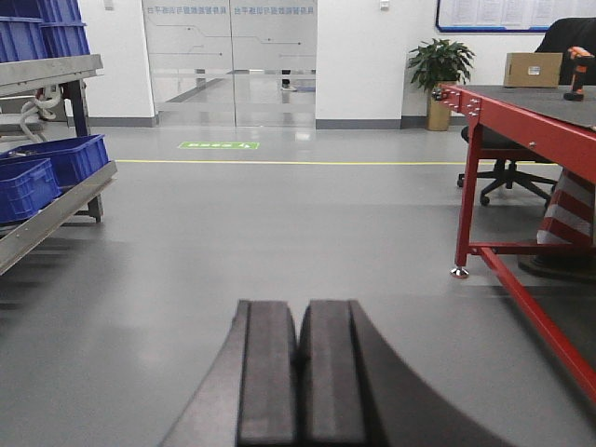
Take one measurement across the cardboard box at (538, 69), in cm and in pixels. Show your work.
Real span ≈ 25.1 cm
Edges: (506, 69), (559, 70)
Apparent span = √((559 - 506)² + (70 - 69)²) = 53 px
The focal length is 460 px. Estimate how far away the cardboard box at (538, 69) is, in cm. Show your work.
Distance from the camera = focal length · real span / apparent span = 460 · 25.1 / 53 = 217.8 cm
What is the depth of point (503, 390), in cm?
139.2
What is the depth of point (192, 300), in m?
1.86
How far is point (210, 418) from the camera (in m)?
0.08
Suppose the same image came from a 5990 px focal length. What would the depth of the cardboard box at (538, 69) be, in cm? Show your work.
Distance from the camera = focal length · real span / apparent span = 5990 · 25.1 / 53 = 2836.8 cm
